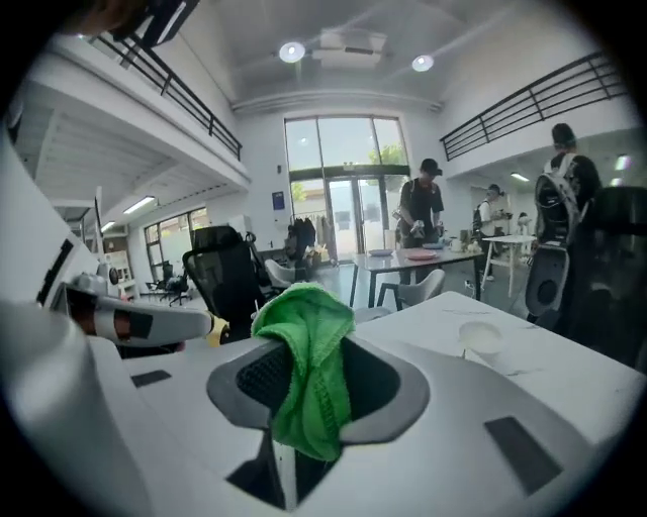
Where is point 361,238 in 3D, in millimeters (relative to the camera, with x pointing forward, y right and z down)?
(3860, 994, -449)

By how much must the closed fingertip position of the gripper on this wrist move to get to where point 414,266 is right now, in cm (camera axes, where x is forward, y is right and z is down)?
(82.4, 62.3, 1.4)

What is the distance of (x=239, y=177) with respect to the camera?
2.87 m

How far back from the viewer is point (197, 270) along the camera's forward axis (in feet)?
2.60

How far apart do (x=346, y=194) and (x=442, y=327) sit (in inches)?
153.62

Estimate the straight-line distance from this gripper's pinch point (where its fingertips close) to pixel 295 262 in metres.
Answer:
3.45

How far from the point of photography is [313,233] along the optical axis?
3.52 m

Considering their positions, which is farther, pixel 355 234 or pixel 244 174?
pixel 355 234

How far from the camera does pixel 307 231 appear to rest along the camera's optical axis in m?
3.48

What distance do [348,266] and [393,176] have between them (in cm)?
273.3

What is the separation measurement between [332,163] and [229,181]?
2.49 metres

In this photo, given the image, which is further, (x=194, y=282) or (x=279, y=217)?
(x=279, y=217)

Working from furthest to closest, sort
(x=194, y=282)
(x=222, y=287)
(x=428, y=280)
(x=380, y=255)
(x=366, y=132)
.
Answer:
1. (x=366, y=132)
2. (x=380, y=255)
3. (x=222, y=287)
4. (x=194, y=282)
5. (x=428, y=280)

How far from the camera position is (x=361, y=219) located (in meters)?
3.79

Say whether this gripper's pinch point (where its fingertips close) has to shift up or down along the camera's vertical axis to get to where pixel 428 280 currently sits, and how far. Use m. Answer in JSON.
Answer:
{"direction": "down", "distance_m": 0.064}

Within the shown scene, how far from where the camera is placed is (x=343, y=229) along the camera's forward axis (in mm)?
3869

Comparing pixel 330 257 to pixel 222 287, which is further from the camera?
pixel 330 257

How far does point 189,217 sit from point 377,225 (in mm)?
5394

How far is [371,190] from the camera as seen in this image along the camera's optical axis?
12.152 ft

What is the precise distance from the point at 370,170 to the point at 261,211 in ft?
9.79

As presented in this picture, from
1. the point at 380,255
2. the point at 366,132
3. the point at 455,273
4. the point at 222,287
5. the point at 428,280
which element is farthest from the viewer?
the point at 366,132

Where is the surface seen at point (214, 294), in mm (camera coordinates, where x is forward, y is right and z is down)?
(837, -688, 244)

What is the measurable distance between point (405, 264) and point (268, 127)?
14.843 feet

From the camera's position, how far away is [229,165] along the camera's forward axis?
2424mm

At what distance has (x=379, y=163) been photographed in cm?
358.1

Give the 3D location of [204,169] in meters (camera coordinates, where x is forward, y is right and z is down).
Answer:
(1.929, -1.944, -1.434)

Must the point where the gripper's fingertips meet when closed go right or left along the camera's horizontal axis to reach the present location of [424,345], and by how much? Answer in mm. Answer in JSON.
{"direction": "right", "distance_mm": 218}
